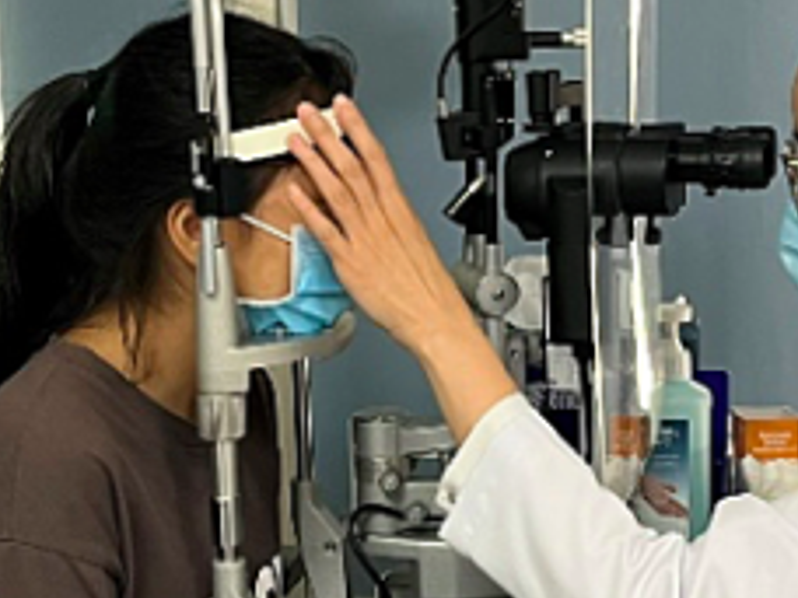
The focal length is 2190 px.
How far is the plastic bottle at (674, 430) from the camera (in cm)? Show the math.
Endpoints: (687, 302), (663, 530)
Actual size ≈ 18.0 cm
Size in pixels = √((687 - 663)² + (530 - 302)²) = 229 px
Depth = focal length · actual size / size in pixels = 2190 · 18.0 / 229 = 172.1 cm
